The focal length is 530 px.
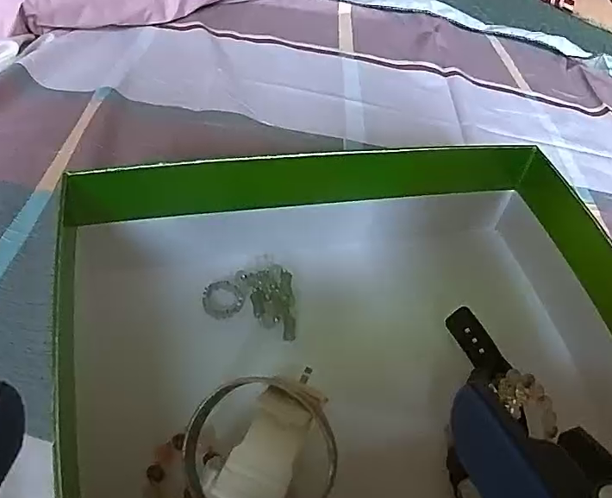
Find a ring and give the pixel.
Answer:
(209, 308)

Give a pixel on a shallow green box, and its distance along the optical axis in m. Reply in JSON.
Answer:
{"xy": [296, 183], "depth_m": 0.271}

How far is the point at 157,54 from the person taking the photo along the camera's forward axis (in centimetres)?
45.6

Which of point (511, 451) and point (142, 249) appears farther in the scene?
point (142, 249)

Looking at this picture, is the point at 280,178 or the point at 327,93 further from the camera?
the point at 327,93

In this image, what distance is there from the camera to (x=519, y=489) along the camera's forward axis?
82 millimetres

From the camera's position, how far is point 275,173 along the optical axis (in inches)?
10.36

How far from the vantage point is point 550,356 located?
291 mm

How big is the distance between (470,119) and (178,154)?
26.5 centimetres

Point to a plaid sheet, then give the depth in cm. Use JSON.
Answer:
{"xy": [235, 91], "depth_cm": 43.0}

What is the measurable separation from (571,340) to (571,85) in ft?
1.30

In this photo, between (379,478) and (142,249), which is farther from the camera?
(142,249)

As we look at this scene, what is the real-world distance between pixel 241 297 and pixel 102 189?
0.309 feet

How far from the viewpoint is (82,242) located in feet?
0.80

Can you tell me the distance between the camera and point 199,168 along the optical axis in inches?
9.71

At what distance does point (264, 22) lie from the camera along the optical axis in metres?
0.54

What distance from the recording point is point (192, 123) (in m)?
0.39

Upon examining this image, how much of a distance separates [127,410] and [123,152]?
0.20 meters

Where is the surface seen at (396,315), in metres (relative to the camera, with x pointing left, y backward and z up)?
(-0.051, -0.293, -0.037)

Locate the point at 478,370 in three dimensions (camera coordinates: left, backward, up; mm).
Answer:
(-90, -260, -62)
